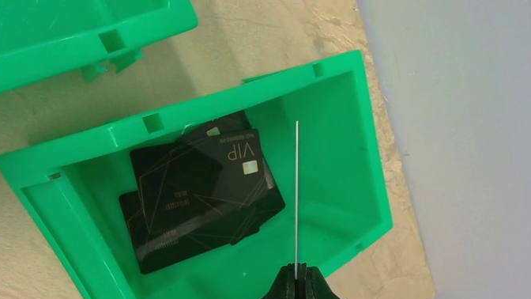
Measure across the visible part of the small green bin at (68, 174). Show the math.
Physical size ≈ 18.2 cm
Edges: (55, 252), (379, 154)
Apparent size = √((379 − 55)² + (252 − 154)²) = 338 px
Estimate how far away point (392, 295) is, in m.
0.391
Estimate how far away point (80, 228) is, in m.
0.156
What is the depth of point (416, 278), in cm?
41.7
